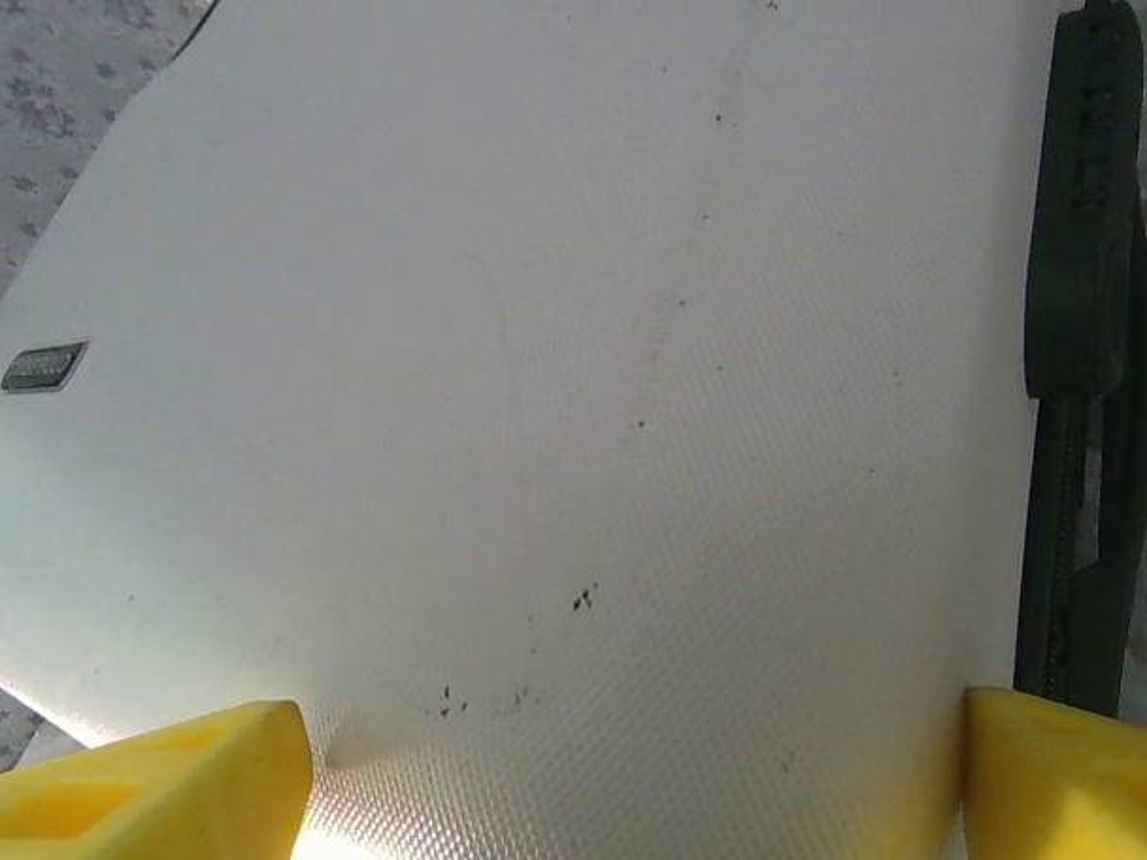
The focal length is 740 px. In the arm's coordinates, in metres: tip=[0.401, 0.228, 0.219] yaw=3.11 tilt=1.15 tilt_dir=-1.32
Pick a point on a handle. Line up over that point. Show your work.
Handle: pixel (1085, 208)
Spot straight below the gripper: (614, 732)
Error right in the picture ≈ 0.074 m
Error up in the picture ≈ 0.060 m
Picture right, in the arm's axes = (cos(yaw), sin(yaw)) = (cos(3.11), sin(3.11)) = (-1.000, 0.032)
Picture up, in the arm's axes = (-sin(yaw), cos(yaw)) = (-0.032, -1.000)
Move = error right × picture right + error up × picture up = 0.074 × (-1.000, 0.032) + 0.060 × (-0.032, -1.000) = (-0.076, -0.058) m
Goal = tip + move = (0.401, 0.228) + (-0.076, -0.058) = (0.325, 0.170) m
Length of the move = √((-0.076)² + (-0.058)²) = 0.096 m
Lined up to begin with (within 0.02 m)? 0.096 ≥ 0.02, so no
